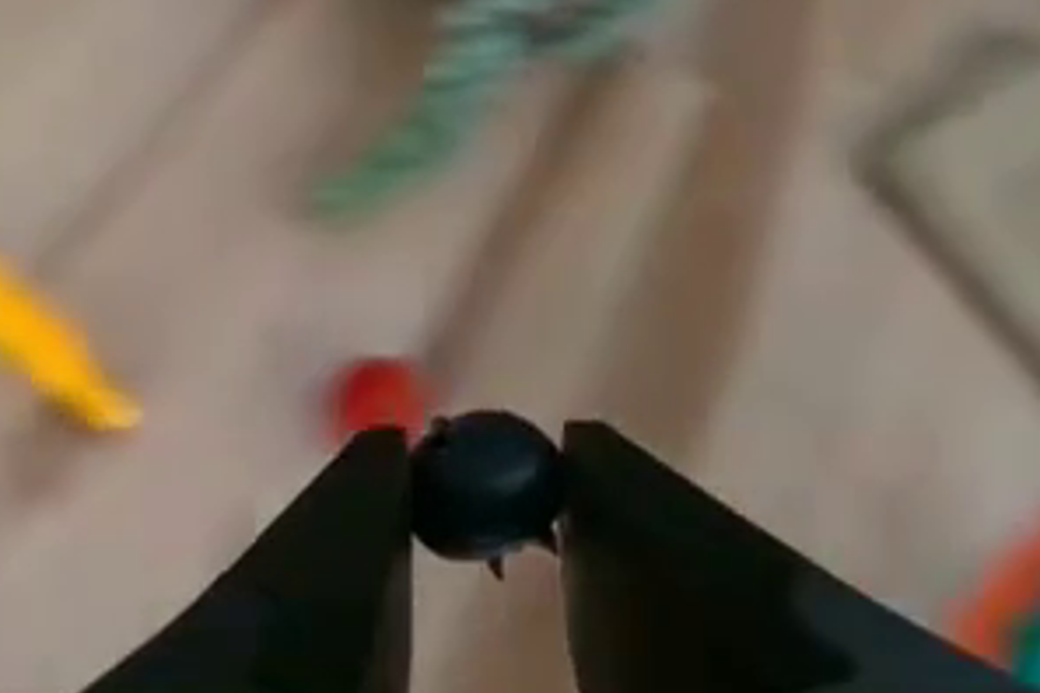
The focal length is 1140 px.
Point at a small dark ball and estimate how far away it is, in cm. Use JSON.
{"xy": [488, 463], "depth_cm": 10.1}
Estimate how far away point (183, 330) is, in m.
0.297
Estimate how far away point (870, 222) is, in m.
0.387
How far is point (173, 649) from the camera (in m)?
0.065
